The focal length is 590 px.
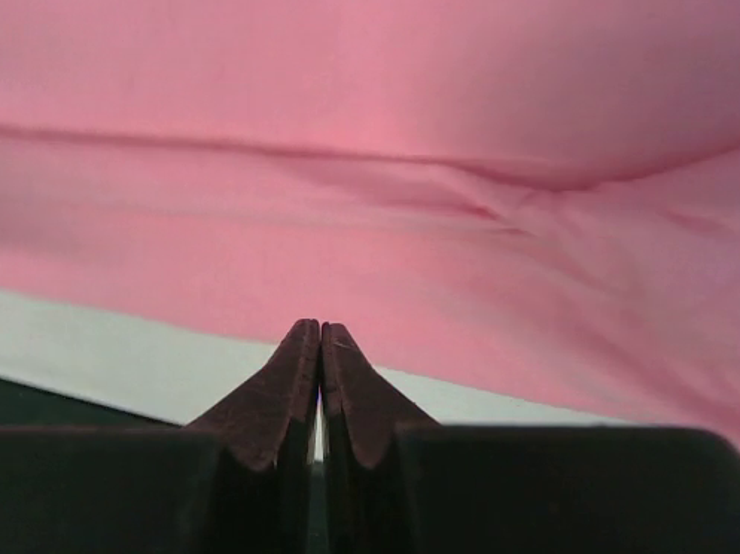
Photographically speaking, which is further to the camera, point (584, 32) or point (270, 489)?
point (584, 32)

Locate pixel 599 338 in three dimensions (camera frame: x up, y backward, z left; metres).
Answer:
(-0.023, -0.225, -0.085)

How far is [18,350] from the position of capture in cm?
33.8

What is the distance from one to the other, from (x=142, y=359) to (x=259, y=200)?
0.138m

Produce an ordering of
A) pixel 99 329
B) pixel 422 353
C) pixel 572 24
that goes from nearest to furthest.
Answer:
pixel 572 24 → pixel 422 353 → pixel 99 329

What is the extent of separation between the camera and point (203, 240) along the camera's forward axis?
24.6 cm

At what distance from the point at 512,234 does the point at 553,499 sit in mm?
182

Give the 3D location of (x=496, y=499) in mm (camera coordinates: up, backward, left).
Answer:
(-12, -32, -7)

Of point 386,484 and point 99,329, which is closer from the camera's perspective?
point 386,484

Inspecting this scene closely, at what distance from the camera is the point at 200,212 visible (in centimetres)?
23.7

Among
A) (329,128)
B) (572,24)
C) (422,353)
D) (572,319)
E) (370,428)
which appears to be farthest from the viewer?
(422,353)

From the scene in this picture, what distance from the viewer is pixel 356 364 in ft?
0.363

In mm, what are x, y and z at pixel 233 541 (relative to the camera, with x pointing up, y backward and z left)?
(-20, -43, 10)

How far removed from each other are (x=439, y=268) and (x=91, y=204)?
154 mm

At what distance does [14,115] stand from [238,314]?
127 mm

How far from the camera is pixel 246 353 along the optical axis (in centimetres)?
28.3

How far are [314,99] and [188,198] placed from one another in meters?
0.074

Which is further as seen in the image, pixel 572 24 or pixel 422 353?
pixel 422 353

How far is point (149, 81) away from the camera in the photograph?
205 millimetres

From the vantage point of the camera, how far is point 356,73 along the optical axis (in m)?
0.186

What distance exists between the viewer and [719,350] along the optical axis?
21.5 cm

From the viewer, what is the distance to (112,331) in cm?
30.2

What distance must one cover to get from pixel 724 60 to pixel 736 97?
0.011 m
